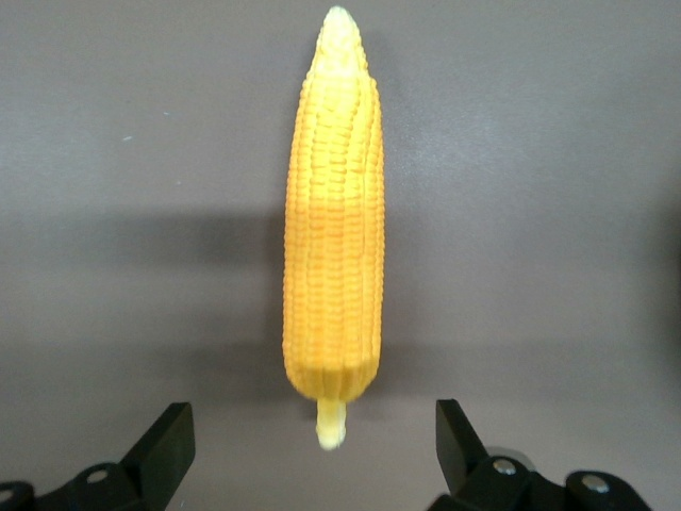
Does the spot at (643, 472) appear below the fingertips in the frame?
yes
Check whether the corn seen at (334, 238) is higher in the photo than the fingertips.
yes
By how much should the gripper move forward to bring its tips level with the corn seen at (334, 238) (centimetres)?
2.4 centimetres
